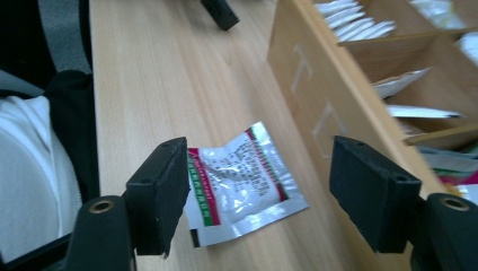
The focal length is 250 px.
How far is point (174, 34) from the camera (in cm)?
26.1
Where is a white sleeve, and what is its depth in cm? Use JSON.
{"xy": [28, 169], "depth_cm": 18.0}
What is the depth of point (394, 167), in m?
0.072
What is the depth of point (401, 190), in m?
0.065
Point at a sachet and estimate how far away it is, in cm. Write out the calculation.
Location: (242, 174)
Edge pixels: (221, 147), (253, 230)
Size in the image = sqrt((253 - 221)^2 + (230 - 147)^2) = 89 px
True size ≈ 6.2 cm
Distance = focal length * true size / size in the image = 250 * 6.2 / 89 = 17.4 cm
